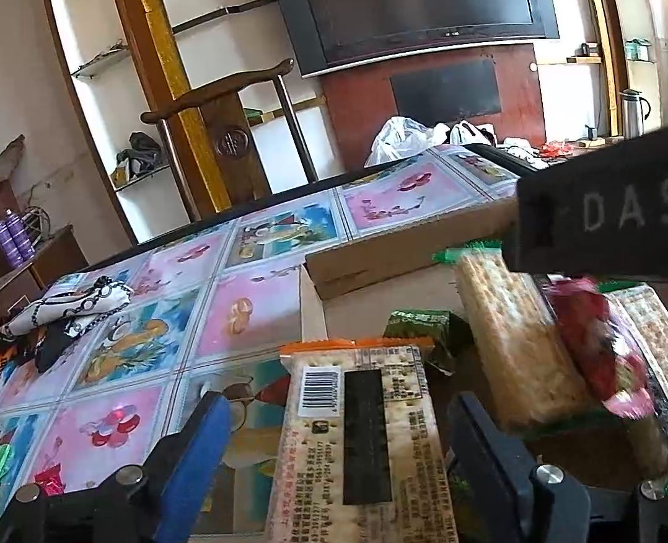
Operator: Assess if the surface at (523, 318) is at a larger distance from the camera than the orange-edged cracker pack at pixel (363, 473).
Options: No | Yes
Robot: Yes
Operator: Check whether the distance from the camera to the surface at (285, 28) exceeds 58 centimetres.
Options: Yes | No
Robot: Yes
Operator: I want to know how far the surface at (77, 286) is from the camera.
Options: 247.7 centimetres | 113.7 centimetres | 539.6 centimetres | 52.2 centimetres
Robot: 52.2 centimetres
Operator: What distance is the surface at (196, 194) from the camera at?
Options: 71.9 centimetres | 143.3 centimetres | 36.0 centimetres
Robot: 143.3 centimetres
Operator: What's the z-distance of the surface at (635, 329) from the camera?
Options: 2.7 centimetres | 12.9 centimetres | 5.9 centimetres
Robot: 12.9 centimetres
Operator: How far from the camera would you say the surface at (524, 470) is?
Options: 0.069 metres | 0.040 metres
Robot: 0.069 metres
